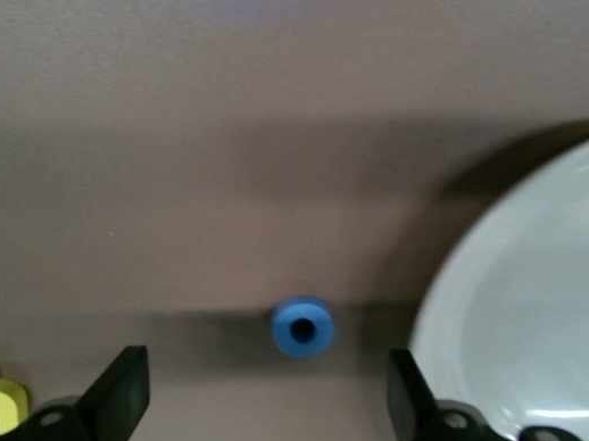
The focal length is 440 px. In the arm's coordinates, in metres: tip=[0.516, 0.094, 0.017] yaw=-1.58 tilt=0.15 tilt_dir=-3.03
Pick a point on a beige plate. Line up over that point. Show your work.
Beige plate: pixel (548, 304)
Spot straight below the gripper: (272, 340)
Error right in the picture ≈ 0.114 m
Error up in the picture ≈ 0.011 m
Picture right, in the arm's axes = (cos(yaw), sin(yaw)) = (cos(-1.58), sin(-1.58)) = (-0.009, -1.000)
Picture up, in the arm's axes = (-sin(yaw), cos(yaw)) = (1.000, -0.009)
Move = error right × picture right + error up × picture up = 0.114 × (-0.009, -1.000) + 0.011 × (1.000, -0.009) = (0.010, -0.114) m
Target = tip + move = (0.516, 0.094) + (0.010, -0.114) = (0.526, -0.020) m
Distance to move = √(0.010² + (-0.114)²) = 0.114 m
Lined up before moving (within 0.02 m)? 0.114 ≥ 0.02, so no
